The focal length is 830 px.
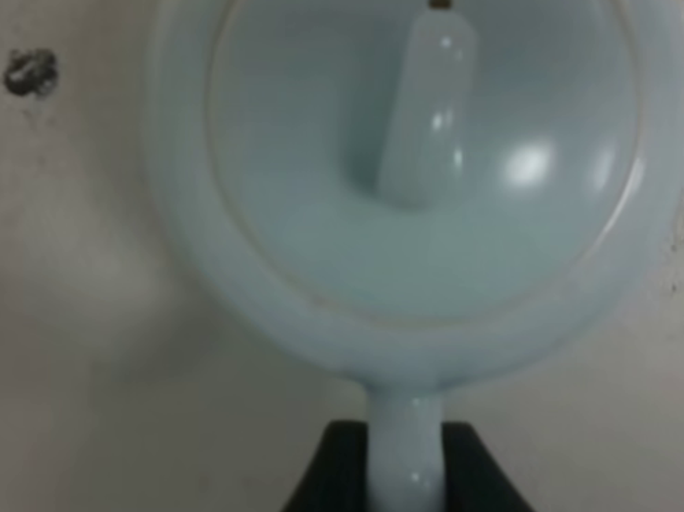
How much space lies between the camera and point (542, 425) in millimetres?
183

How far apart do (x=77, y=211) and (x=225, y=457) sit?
0.202ft

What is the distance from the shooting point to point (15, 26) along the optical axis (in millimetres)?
176

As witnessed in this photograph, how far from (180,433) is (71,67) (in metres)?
0.081

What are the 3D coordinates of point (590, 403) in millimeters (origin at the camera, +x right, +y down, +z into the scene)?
(54, 32, 182)

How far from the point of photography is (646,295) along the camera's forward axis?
0.587 feet

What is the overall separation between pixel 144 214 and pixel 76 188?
0.050 feet

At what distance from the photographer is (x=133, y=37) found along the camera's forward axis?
174 mm

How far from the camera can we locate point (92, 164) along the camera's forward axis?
178mm

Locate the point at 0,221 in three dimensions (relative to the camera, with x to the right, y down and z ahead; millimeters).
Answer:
(-72, -7, 181)

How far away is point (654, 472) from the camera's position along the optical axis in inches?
7.21

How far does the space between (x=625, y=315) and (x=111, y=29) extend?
4.90 inches

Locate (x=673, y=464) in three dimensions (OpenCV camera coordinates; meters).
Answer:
(0.073, 0.046, 0.183)

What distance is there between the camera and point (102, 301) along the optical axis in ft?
0.596

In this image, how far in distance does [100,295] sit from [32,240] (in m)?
0.018

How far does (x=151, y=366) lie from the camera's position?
18.3 centimetres

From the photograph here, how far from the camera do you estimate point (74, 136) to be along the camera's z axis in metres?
0.178
